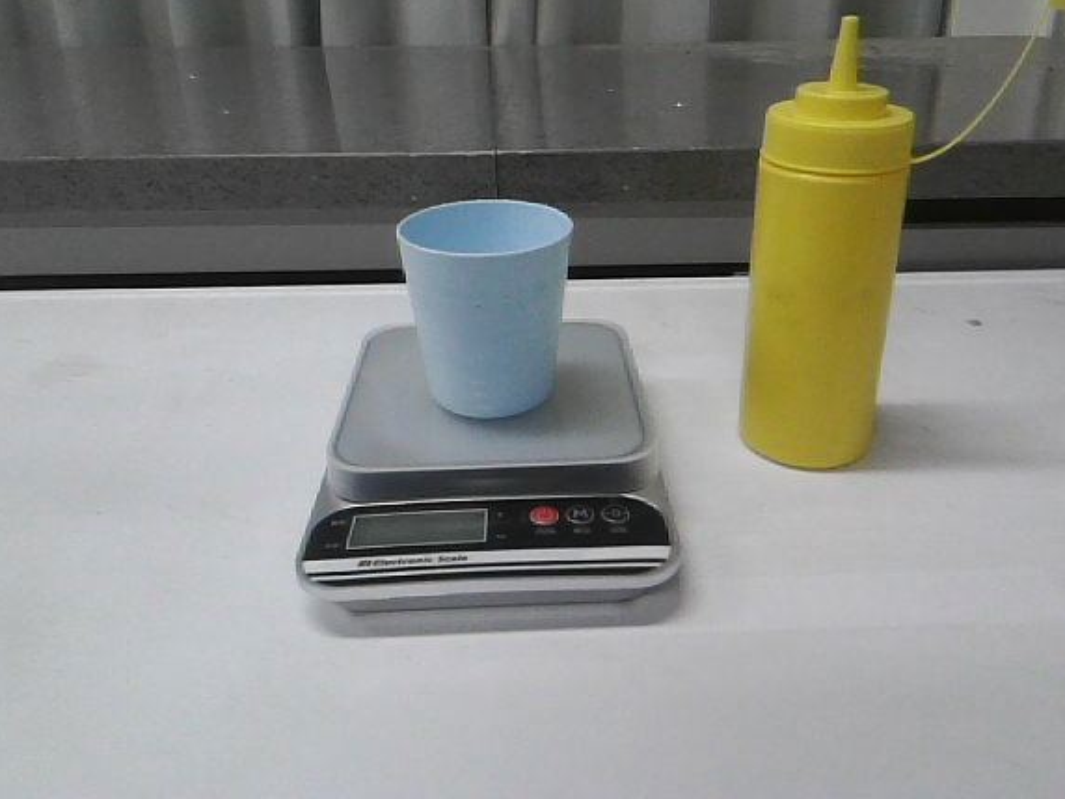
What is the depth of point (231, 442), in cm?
46.7
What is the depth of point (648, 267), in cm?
67.6
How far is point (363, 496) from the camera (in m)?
0.377
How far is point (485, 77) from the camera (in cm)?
121.8
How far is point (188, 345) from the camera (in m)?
0.578
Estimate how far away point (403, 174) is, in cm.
62.8
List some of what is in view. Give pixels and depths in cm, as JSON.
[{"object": "grey digital kitchen scale", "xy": [425, 505], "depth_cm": 37.7}]
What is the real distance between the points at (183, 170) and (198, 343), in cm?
13.2
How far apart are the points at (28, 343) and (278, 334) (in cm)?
15.4
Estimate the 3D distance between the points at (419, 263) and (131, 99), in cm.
107.2
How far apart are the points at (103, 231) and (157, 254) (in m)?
0.039
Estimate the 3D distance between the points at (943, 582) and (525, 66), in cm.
98.8
